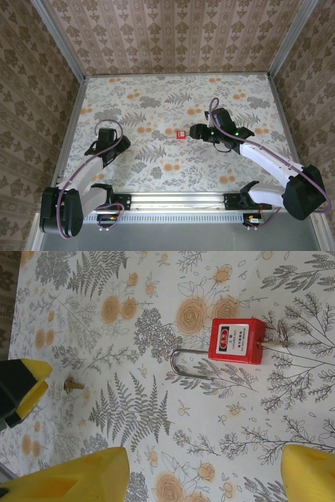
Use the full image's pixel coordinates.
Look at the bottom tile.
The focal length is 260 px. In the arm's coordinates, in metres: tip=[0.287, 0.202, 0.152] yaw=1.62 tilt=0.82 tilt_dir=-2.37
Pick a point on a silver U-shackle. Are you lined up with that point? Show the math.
Silver U-shackle: pixel (173, 361)
Going straight down, the gripper lands at: (302, 424)
Error right in the image ≈ -0.134 m
Error up in the image ≈ 0.064 m
Image right, in the arm's axes = (cos(yaw), sin(yaw)) = (cos(1.62), sin(1.62)) = (-0.049, 0.999)
Image up, in the arm's axes = (-sin(yaw), cos(yaw)) = (-0.999, -0.049)
Move = error right × image right + error up × image up = -0.134 × (-0.049, 0.999) + 0.064 × (-0.999, -0.049) = (-0.057, -0.137) m
Goal = tip + move = (0.287, 0.202) + (-0.057, -0.137) = (0.230, 0.065) m
Length of the move = √((-0.057)² + (-0.137)²) = 0.148 m
Lined up (within 0.02 m)? 0.148 ≥ 0.02, so no
